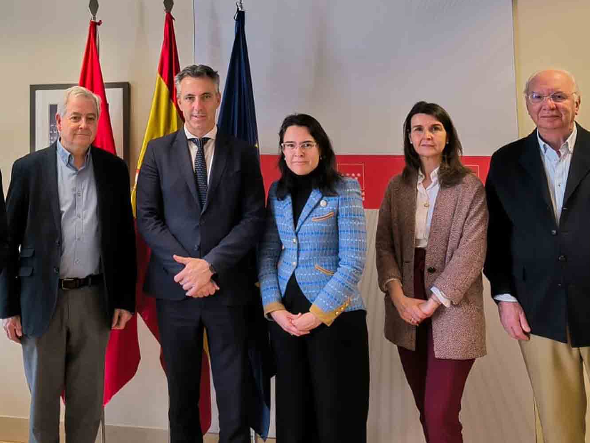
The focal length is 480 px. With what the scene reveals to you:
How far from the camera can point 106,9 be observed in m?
2.89

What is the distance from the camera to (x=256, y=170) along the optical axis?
2005 millimetres

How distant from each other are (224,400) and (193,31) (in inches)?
83.6

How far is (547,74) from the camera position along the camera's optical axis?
75.2 inches

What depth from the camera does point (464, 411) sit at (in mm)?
2726

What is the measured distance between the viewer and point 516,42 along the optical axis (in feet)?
9.03

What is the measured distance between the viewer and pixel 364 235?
1.89 meters

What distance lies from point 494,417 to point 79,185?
2436 millimetres

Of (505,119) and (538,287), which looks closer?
(538,287)

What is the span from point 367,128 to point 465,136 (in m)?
0.53

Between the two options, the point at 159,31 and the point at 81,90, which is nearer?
the point at 81,90

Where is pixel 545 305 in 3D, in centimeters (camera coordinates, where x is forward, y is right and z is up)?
(185, 91, -31)

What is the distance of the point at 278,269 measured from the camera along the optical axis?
1.91 m

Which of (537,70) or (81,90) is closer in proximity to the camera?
(81,90)

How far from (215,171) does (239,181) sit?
4.2 inches

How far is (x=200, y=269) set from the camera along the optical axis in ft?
5.76

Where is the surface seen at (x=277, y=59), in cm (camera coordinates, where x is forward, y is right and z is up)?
(284, -11, 96)

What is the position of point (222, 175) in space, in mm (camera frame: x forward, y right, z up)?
(1912, -293, 187)

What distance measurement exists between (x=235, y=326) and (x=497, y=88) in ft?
6.43

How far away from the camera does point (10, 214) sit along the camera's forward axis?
1880 mm

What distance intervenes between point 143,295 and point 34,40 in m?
1.86
